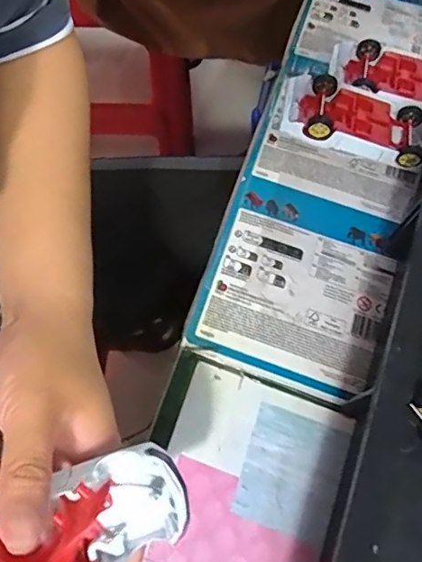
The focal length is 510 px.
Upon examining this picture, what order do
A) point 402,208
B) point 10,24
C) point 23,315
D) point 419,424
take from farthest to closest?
point 402,208
point 419,424
point 10,24
point 23,315

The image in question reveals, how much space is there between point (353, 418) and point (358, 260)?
0.116m

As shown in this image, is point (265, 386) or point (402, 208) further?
point (402, 208)

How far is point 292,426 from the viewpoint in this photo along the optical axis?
352mm

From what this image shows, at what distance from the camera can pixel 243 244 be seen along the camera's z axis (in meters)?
0.392

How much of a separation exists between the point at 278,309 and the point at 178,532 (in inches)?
6.62

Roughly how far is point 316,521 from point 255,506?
0.038 m

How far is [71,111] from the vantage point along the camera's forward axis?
34.6 centimetres

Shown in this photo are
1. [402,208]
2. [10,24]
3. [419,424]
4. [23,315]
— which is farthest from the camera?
[402,208]

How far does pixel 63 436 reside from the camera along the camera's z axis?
0.846 feet

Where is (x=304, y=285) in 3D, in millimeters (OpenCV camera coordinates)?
(69, 1, 383)

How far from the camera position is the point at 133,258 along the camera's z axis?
1.802 feet

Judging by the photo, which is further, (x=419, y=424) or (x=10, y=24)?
(x=419, y=424)

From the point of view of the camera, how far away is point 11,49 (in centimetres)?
32.0

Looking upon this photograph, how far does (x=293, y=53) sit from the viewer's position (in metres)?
0.459

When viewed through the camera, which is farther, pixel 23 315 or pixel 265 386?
pixel 265 386

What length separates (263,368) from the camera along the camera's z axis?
0.361 meters

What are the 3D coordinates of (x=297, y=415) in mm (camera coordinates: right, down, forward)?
(57, 87, 354)

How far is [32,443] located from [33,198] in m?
0.162

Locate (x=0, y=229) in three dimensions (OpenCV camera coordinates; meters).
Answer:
(-0.135, -0.034, 0.316)

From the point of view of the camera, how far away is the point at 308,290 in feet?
1.257

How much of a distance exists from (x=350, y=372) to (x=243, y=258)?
0.111 m

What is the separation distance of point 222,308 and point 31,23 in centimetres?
23.9
